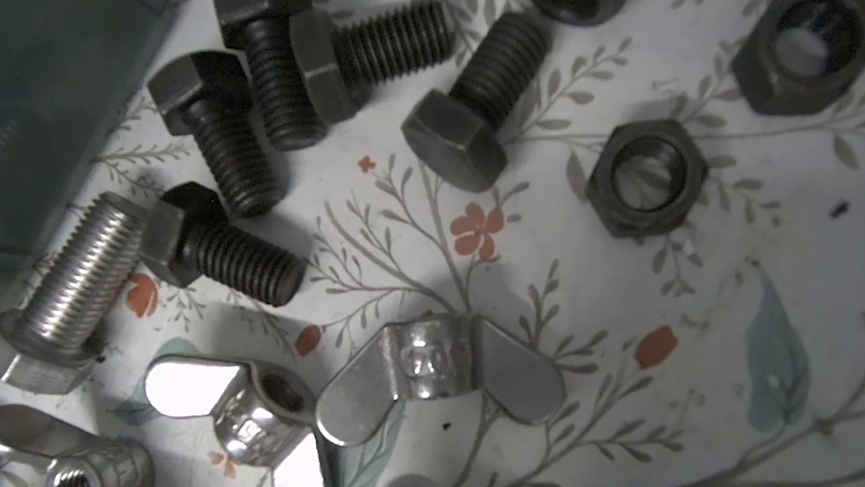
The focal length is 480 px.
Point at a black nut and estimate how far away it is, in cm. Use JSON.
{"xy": [815, 38], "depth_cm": 9.8}
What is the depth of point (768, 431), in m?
0.10
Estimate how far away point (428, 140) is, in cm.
10.0
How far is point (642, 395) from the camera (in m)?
0.11
